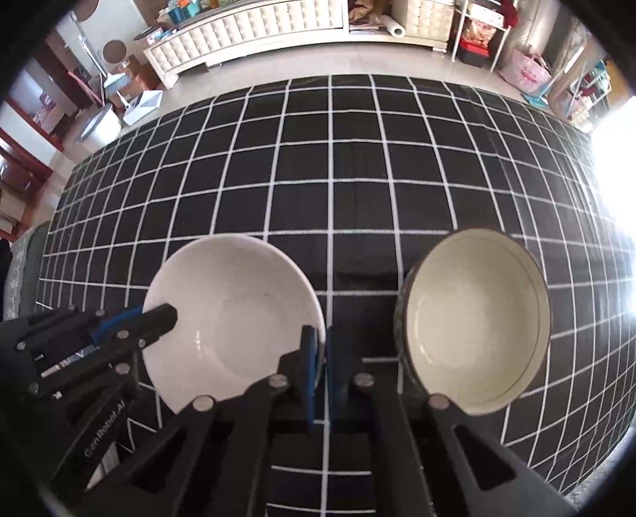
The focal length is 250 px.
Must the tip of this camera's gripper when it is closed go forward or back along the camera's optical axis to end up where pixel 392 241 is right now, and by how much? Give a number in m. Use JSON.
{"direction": "forward", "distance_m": 0.045}

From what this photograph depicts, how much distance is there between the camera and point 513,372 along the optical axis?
0.096m

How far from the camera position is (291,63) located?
886mm

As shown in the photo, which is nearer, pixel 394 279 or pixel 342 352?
pixel 342 352

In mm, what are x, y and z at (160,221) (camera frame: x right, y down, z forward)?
(-159, -48, 204)

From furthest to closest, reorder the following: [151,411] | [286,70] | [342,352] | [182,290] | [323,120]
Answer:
[286,70]
[323,120]
[151,411]
[182,290]
[342,352]

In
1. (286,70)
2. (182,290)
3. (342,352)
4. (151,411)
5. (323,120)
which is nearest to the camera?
(342,352)

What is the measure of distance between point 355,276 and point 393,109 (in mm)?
186

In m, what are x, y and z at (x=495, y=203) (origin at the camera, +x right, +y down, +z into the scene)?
(0.161, -0.059, 0.172)

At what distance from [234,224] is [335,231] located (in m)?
0.084

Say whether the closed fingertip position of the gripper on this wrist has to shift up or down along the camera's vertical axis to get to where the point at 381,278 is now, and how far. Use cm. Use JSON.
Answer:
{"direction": "up", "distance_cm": 3.0}

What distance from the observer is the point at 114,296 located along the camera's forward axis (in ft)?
0.626

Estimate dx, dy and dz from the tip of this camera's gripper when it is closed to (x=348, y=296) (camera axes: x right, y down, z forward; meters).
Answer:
(0.019, -0.017, 0.038)

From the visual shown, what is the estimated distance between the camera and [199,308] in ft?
0.467

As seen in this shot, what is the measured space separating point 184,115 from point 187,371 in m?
0.316

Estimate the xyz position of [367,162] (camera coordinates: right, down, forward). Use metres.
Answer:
(0.042, -0.092, 0.194)

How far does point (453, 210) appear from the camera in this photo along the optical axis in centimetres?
17.5

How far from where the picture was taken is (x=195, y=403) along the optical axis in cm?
6.2

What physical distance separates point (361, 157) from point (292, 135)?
7.2 cm

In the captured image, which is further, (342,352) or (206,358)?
(206,358)

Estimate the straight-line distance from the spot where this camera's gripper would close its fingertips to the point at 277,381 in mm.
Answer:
55

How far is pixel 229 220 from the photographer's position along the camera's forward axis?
194 millimetres

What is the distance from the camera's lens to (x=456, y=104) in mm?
207

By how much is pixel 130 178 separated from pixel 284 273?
10.93 inches

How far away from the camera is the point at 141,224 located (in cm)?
20.7

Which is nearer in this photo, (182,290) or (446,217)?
(182,290)
